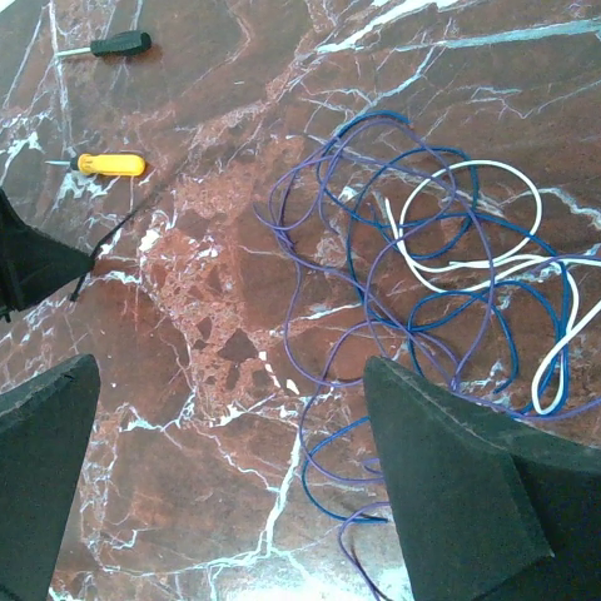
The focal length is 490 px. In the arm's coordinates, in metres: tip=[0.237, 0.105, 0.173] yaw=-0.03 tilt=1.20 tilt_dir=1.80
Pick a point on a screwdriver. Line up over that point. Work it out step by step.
Screwdriver: pixel (134, 43)
Where the gripper would land: (380, 394)
Error right in the image ≈ -0.194 m
Error up in the image ≈ 0.320 m
Image right, in the arm's axes = (cos(yaw), sin(yaw)) = (cos(-0.03), sin(-0.03)) = (1.000, -0.030)
Image up, in the arm's axes = (-sin(yaw), cos(yaw)) = (0.030, 1.000)
Move = error right × image right + error up × image up = -0.194 × (1.000, -0.030) + 0.320 × (0.030, 1.000) = (-0.184, 0.326) m
New position = tip + move = (0.237, 0.105) + (-0.184, 0.326) = (0.053, 0.431) m
Length of the move = √((-0.184)² + 0.326²) = 0.374 m
Lined up already (within 0.02 m)? 0.374 ≥ 0.02, so no
